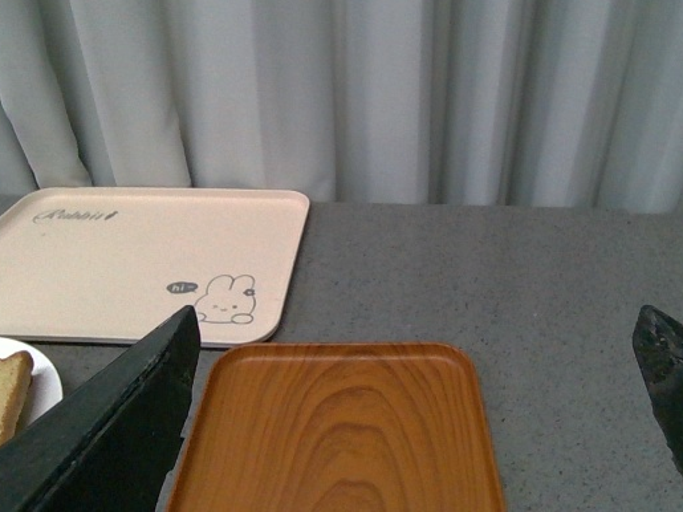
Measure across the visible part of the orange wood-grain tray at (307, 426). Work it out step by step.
Physical size ≈ 21.9 cm
Opposite edges: (192, 427), (487, 427)
Apparent size = 487 - 192 = 295 px
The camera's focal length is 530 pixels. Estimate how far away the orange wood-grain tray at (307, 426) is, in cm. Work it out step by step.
Distance = focal length * physical size / apparent size = 530 * 21.9 / 295 = 39.3 cm
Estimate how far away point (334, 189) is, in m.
0.686
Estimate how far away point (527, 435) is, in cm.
39.0
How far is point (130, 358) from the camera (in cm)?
8.2
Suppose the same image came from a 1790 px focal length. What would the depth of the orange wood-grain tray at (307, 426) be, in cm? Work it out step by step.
Distance = focal length * physical size / apparent size = 1790 * 21.9 / 295 = 132.9 cm
